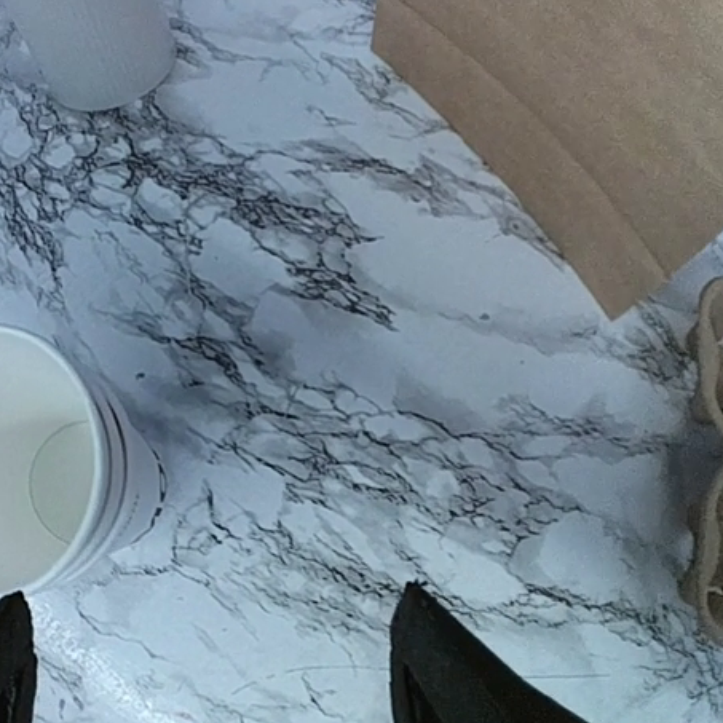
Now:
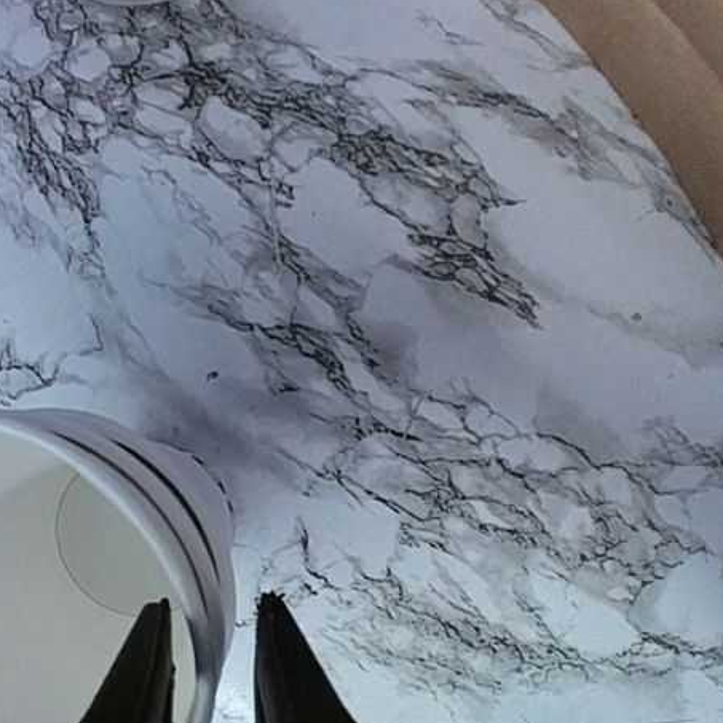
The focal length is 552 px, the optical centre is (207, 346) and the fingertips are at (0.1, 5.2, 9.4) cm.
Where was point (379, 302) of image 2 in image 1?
[264, 318]
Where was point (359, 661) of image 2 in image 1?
[261, 602]
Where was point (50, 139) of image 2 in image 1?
[28, 211]
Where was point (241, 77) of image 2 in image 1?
[168, 162]
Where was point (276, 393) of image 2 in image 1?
[187, 387]
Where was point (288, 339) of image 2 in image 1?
[195, 347]
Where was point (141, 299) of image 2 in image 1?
[90, 323]
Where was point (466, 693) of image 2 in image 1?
[360, 635]
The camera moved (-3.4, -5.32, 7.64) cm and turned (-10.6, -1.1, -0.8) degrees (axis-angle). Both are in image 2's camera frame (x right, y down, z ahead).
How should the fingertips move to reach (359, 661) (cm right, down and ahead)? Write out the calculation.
Same point in image 1: (261, 602)
Lens distortion: too large to triangulate
Depth ≈ 20.3 cm
Right of the camera ≈ 6.5 cm
Down from the camera ≈ 13.4 cm
From the fingertips = (right, down, depth) - fingertips = (6.5, 13.4, 20.3) - (0.1, 5.2, 9.4) = (6.4, 8.2, 10.9) cm
Between the fingers? no
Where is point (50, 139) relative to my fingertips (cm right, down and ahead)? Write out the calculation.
Same point in image 1: (28, 211)
Lens distortion: too large to triangulate
Depth ≈ 26.2 cm
Right of the camera ≈ -8.1 cm
Down from the camera ≈ -10.6 cm
From the fingertips = (right, down, depth) - fingertips = (-8.1, -10.6, 26.2) - (0.1, 5.2, 9.4) = (-8.2, -15.8, 16.8) cm
Between the fingers? no
